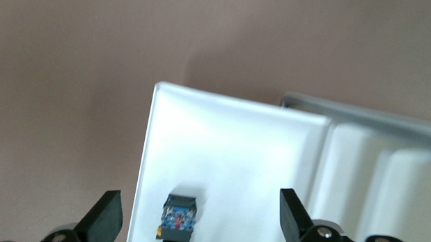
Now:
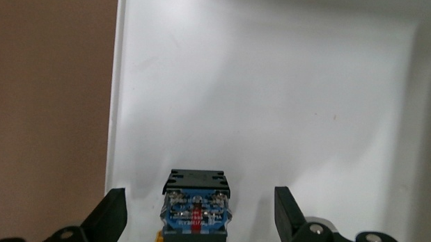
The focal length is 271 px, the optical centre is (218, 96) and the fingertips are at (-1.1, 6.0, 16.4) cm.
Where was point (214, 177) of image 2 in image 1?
[190, 201]
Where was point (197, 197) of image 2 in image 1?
[180, 211]
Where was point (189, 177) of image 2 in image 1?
[177, 200]
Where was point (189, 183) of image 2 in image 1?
[177, 203]
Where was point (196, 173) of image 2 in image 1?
[181, 197]
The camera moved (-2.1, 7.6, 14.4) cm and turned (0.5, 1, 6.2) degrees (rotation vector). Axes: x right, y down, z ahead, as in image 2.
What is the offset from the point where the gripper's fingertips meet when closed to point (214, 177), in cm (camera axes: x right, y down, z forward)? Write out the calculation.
In image 1: (190, 201)
Lens distortion: small
With the camera's turn undone = (190, 201) rotated by (-0.5, -1, -6.2) degrees = (197, 207)
Disparity in y = 207 - 177 = 30 px
Pixels from centre = 207 - 96 = 111 px
Depth = (focal length · move down - pixels from centre · move ahead) / disparity = (271 · 7.6 - 111 · 14.4) / 30 = (2059.6 - 1598.4) / 30 = 461.2 / 30 = 15.4 cm
Right of the camera = (x - centre x) · depth / focal length = (214 - 218) · 15.4 / 271 = -0.2 cm
Down from the camera = (y - centre y) · depth / focal length = (177 - 96) · 15.4 / 271 = 4.6 cm
From the fingertips = (right, down, depth) - fingertips = (-0.2, 4.6, 15.4) - (-1.1, 6.0, 16.4) = (0.9, -1.4, -1.0) cm
Between the fingers? maybe
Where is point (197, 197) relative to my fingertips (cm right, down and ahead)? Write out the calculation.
In image 1: (180, 211)
Lens distortion: small
With the camera's turn undone = (180, 211) rotated by (-0.5, -1, -6.2) degrees = (188, 218)
Disparity in y = 218 - 197 = 21 px
Pixels from centre = 218 - 96 = 122 px
Depth = (focal length · move down - pixels from centre · move ahead) / disparity = (271 · 7.6 - 122 · 14.4) / 21 = (2059.6 - 1756.8) / 21 = 302.8 / 21 = 14.4 cm
Right of the camera = (x - centre x) · depth / focal length = (197 - 218) · 14.4 / 271 = -1.1 cm
Down from the camera = (y - centre y) · depth / focal length = (197 - 96) · 14.4 / 271 = 5.4 cm
From the fingertips = (right, down, depth) - fingertips = (-1.1, 5.4, 14.4) - (-1.1, 6.0, 16.4) = (0.0, -0.6, -2.0) cm
Between the fingers? yes
